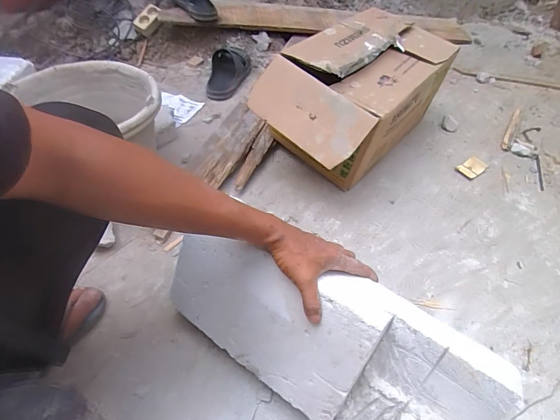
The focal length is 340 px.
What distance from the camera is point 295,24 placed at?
4.156 ft

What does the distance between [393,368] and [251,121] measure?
68.9 cm

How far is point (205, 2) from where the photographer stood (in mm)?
1192

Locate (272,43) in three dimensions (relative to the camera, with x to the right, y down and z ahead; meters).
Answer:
(-0.025, -0.594, 1.243)

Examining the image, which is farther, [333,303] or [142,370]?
[142,370]

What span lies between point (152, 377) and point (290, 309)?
0.28 meters

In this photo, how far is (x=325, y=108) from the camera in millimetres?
713

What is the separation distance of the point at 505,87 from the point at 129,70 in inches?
47.76

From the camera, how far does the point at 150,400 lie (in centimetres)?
55.6

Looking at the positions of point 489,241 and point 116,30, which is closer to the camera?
point 489,241

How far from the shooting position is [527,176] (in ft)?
2.97

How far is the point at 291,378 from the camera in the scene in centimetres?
49.4

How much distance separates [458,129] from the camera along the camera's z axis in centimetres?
101.6

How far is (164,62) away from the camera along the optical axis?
123.3 centimetres

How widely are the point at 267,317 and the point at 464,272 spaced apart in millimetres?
465

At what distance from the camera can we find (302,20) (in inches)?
50.74

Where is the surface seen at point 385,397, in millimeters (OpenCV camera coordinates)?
(146, 260, 467)

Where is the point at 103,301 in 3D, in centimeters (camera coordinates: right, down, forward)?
(-31.9, 16.6, 63.7)

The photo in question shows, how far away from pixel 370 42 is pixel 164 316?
0.76 metres

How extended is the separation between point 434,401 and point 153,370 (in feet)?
1.43

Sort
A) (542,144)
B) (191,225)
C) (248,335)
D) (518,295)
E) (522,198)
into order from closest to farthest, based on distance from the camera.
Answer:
1. (191,225)
2. (248,335)
3. (518,295)
4. (522,198)
5. (542,144)

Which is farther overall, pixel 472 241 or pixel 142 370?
pixel 472 241

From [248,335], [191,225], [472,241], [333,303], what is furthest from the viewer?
[472,241]
